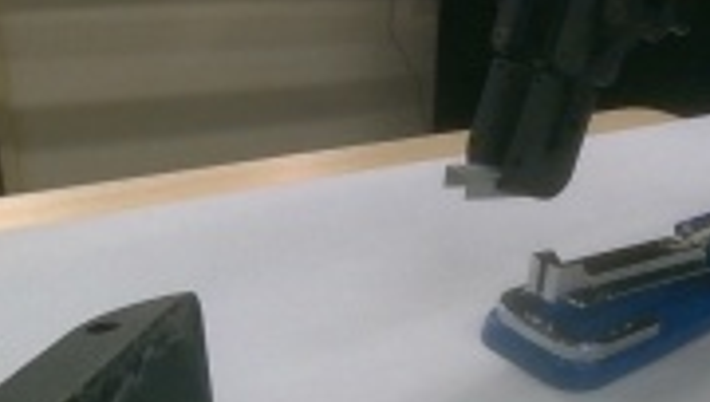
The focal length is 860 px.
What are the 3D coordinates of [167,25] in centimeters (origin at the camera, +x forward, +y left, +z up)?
(151.1, 29.5, 28.4)

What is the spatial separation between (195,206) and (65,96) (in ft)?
3.551

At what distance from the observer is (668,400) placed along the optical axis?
293mm

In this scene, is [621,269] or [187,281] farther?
[187,281]

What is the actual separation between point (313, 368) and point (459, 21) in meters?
1.222

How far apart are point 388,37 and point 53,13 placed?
598mm

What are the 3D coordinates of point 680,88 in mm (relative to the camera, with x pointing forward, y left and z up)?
(1068, -420, 148)

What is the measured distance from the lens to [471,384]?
30.3 centimetres

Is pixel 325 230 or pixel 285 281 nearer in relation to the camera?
pixel 285 281

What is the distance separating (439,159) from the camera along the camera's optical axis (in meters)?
0.547

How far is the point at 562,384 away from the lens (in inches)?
11.73

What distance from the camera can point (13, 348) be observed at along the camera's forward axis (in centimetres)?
33.1

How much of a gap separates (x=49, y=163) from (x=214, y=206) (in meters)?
1.107

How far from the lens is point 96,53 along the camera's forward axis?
147.0 cm

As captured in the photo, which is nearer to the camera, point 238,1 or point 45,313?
point 45,313

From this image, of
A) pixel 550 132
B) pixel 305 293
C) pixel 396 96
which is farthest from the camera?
pixel 396 96

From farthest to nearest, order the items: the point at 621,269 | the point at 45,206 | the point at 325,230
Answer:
the point at 45,206
the point at 325,230
the point at 621,269

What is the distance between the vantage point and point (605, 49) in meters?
0.264

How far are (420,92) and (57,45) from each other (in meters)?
0.684

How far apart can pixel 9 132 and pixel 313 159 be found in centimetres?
100.9

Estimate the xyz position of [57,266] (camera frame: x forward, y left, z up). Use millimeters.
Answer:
(392, 124, -29)

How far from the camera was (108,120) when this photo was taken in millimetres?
1511

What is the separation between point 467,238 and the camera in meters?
0.429
